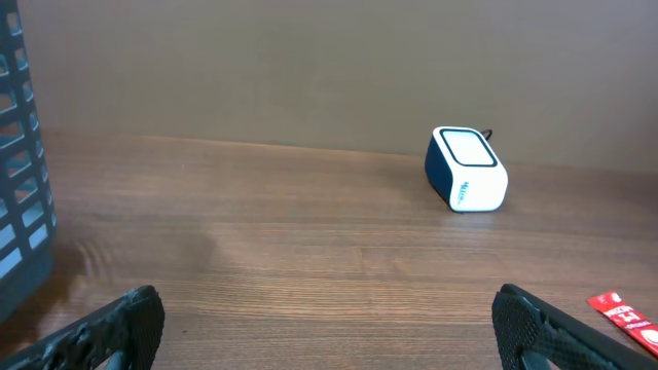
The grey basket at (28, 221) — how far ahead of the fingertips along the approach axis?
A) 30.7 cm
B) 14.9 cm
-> B
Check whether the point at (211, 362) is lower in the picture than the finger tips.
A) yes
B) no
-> A
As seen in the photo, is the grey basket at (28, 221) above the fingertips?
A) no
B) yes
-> B
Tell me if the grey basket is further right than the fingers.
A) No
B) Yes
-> A
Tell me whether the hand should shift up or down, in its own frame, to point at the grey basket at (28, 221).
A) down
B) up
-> A
